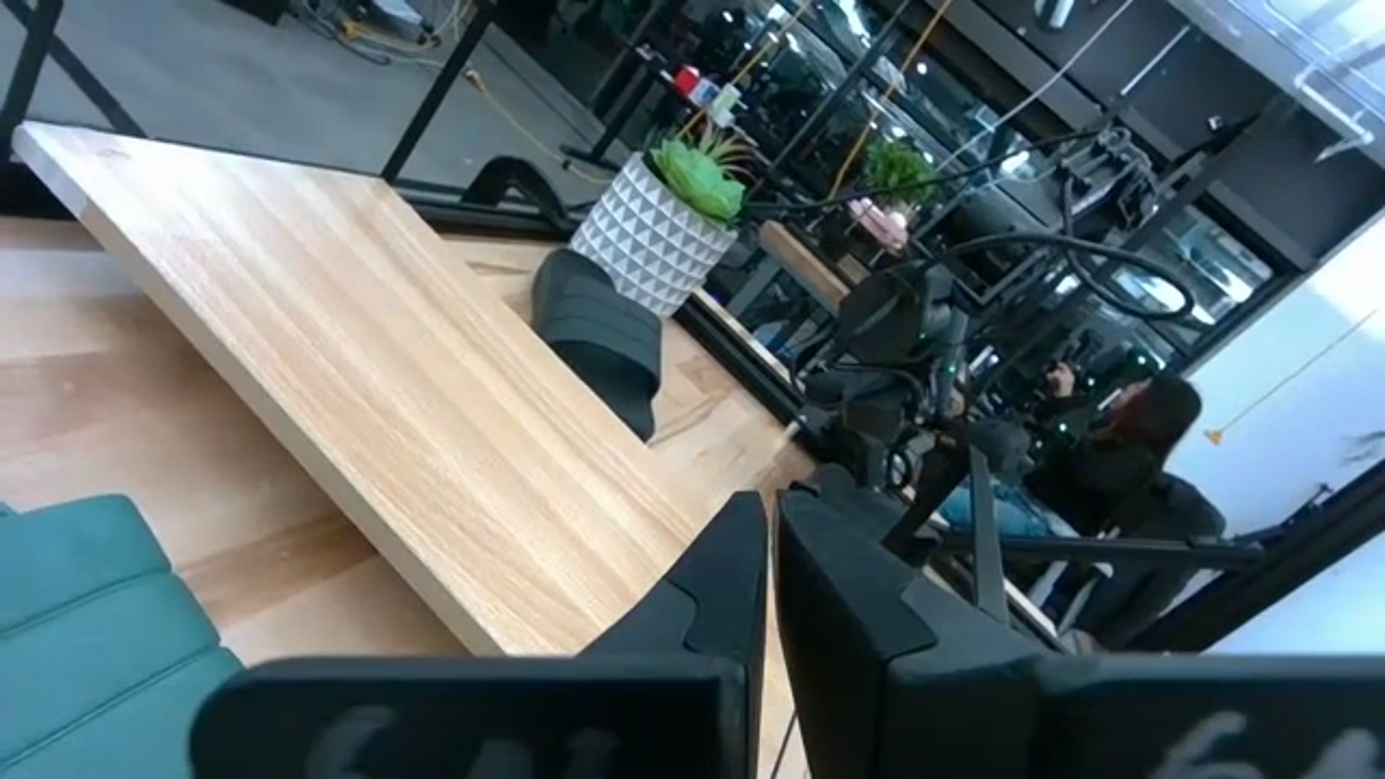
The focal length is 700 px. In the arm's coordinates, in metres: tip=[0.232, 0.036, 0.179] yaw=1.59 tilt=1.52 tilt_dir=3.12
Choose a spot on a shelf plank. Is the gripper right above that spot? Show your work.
Shelf plank: at (371, 423)
Going straight down, the gripper lands: below the image
Offset right in the image ≈ -0.068 m
Offset up in the image ≈ 0.164 m
Image right, in the arm's axes = (cos(yaw), sin(yaw)) = (cos(1.59), sin(1.59)) = (-0.019, 1.000)
Image up, in the arm's axes = (-sin(yaw), cos(yaw)) = (-1.000, -0.019)
Move = offset right · image right + offset up · image up = -0.068 · (-0.019, 1.000) + 0.164 · (-1.000, -0.019) = (-0.163, -0.071) m
Target = tip + move = (0.232, 0.036) + (-0.163, -0.071) = (0.069, -0.035) m
Distance to move = √((-0.163)² + (-0.071)²) = 0.178 m
Lined up (within 0.02 m)? 0.178 ≥ 0.02, so no
